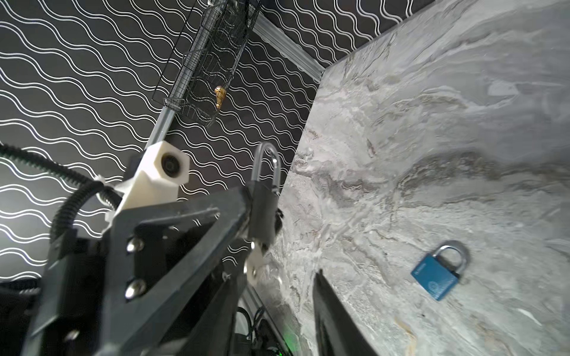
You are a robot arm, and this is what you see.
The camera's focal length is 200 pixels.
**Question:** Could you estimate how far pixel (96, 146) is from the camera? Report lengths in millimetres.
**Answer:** 484 mm

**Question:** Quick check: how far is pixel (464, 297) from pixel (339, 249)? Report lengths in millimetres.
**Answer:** 184 mm

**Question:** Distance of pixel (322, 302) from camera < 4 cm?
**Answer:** No

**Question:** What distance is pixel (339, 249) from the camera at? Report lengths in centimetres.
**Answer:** 38.2 cm

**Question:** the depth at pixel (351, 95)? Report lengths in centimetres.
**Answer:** 52.1 cm

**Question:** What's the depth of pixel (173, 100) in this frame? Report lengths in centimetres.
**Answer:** 53.2 cm

